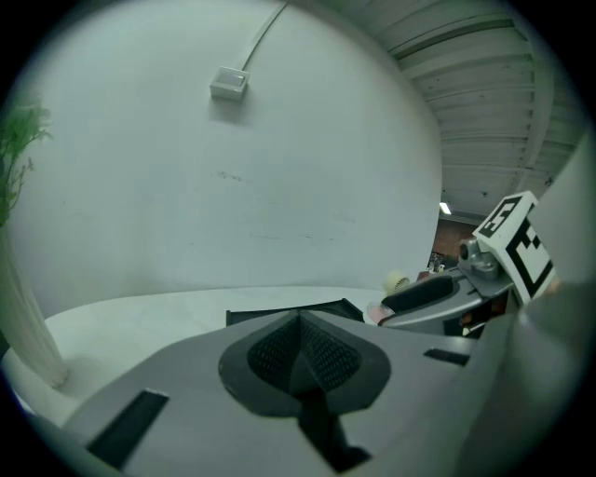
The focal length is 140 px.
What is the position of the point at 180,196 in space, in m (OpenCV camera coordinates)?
(-0.299, -0.113, 0.293)

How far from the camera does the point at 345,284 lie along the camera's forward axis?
2.002 feet

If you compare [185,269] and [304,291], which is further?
[304,291]

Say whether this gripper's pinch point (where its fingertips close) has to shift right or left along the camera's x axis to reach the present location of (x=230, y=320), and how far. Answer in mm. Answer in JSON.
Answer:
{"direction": "left", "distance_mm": 107}

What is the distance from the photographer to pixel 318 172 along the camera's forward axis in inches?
17.37

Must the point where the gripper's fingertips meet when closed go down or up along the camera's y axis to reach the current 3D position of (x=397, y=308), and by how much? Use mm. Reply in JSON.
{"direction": "down", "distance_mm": 38}

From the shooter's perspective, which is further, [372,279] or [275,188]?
[372,279]

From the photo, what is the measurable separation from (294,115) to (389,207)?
2.017ft

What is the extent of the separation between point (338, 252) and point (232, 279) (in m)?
0.400

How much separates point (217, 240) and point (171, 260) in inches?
5.69

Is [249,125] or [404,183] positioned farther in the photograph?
[404,183]

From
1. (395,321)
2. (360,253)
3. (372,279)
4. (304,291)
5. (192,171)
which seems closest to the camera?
(395,321)

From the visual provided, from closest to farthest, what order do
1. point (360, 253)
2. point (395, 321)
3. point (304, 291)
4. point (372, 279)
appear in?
point (395, 321) → point (304, 291) → point (360, 253) → point (372, 279)

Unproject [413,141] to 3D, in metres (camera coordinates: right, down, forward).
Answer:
(0.802, -0.684, 0.685)

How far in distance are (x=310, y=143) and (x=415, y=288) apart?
0.472 m

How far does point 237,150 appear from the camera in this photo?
0.327 meters

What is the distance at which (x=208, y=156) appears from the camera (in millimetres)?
299

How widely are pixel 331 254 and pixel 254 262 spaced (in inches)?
11.32

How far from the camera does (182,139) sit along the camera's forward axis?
0.259 metres

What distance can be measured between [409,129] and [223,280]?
4.373 ft

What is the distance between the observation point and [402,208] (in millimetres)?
721

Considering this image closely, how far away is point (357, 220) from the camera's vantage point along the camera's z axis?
22.05 inches

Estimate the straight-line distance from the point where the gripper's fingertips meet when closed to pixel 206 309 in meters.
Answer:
0.303

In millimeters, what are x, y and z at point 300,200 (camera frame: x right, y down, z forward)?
(12, -124, 435)

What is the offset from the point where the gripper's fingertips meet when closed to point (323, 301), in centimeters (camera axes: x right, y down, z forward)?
(7.6, 13.9, 30.6)

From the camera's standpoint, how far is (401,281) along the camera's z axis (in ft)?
1.015

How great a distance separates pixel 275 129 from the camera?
0.351m
